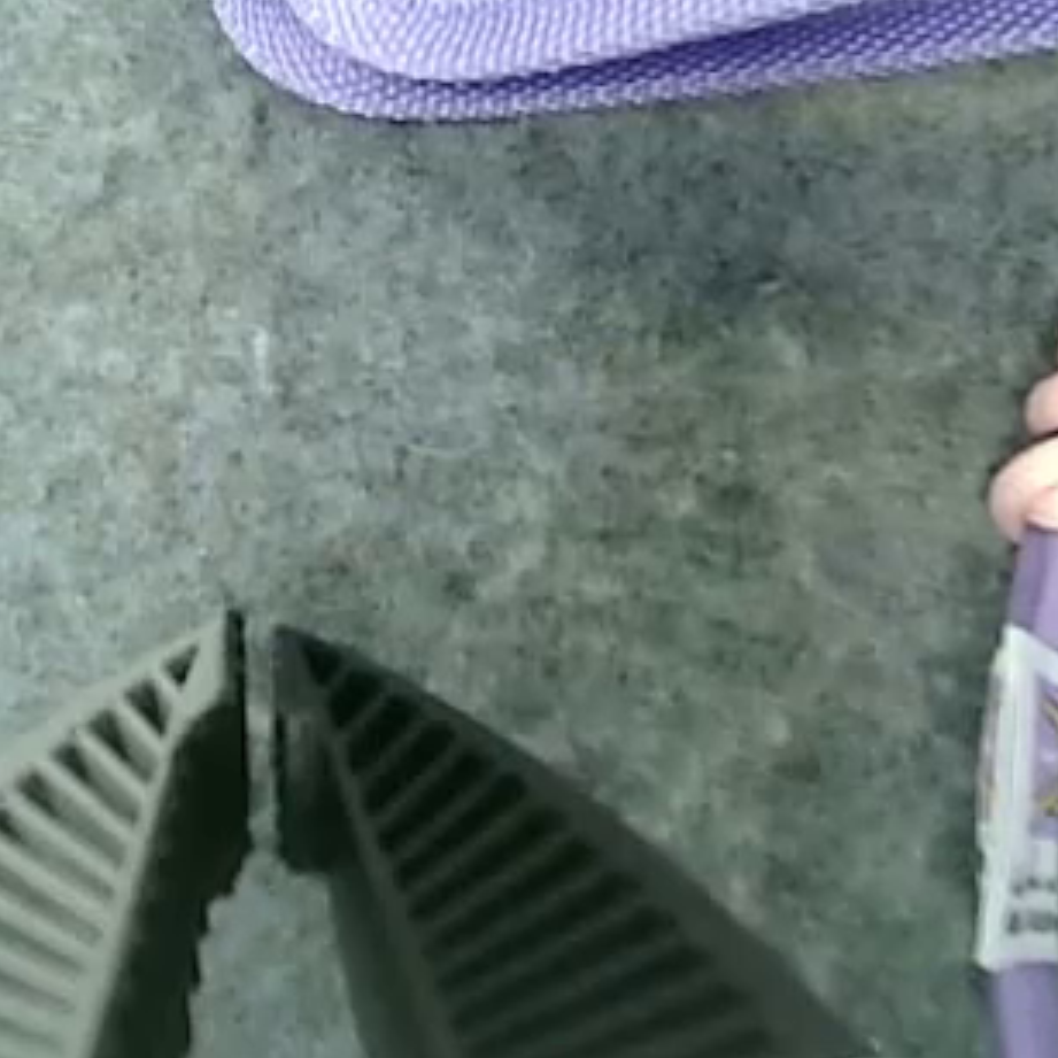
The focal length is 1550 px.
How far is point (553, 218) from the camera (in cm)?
16.8
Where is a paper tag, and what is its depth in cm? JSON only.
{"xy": [1025, 746], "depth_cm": 15.0}
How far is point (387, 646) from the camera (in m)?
0.15
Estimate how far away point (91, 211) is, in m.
0.17
